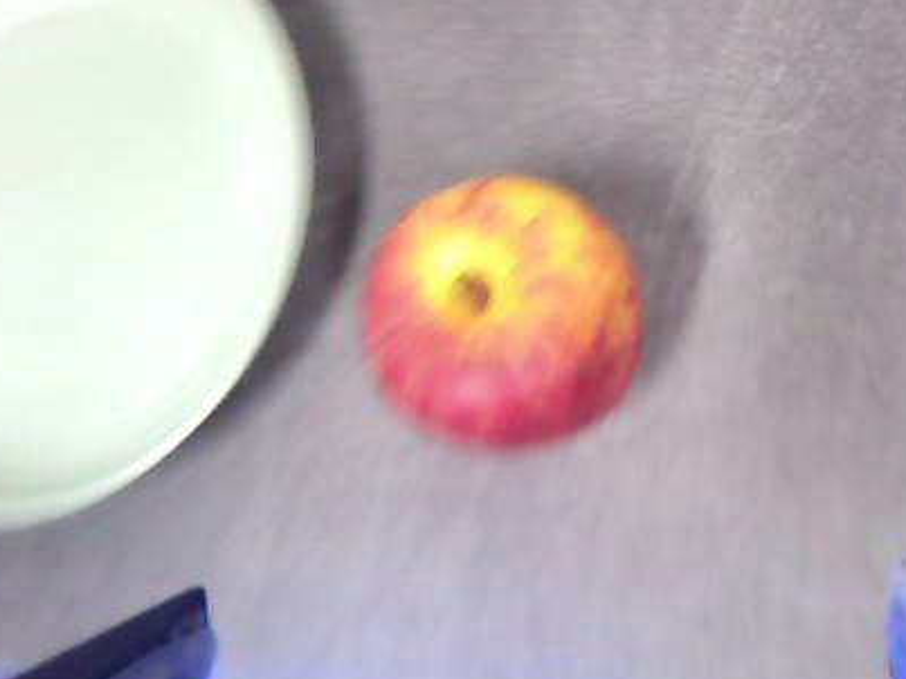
tip-to-green plate near column 39, row 201 offset - left 18 cm, up 2 cm, forward 24 cm
required lateral move for the apple near column 502, row 306 - left
the apple near column 502, row 306 forward distance from tips along the tool axis - 13 cm
